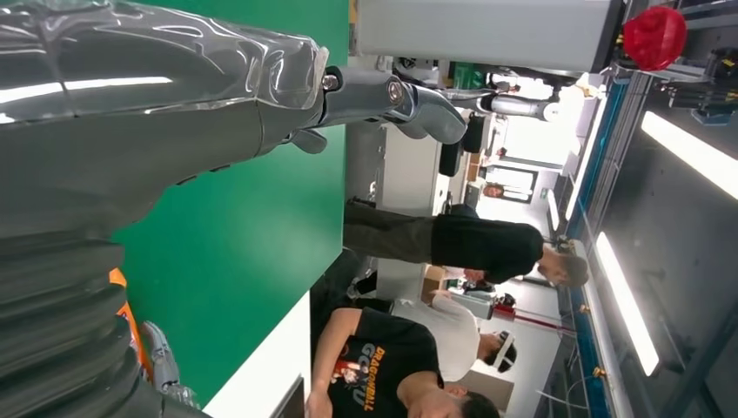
Locate a seated person and estimate the distance from the camera (m). Not visible? Then just say "NOT_FOUND".
(384, 370), 1.44 m
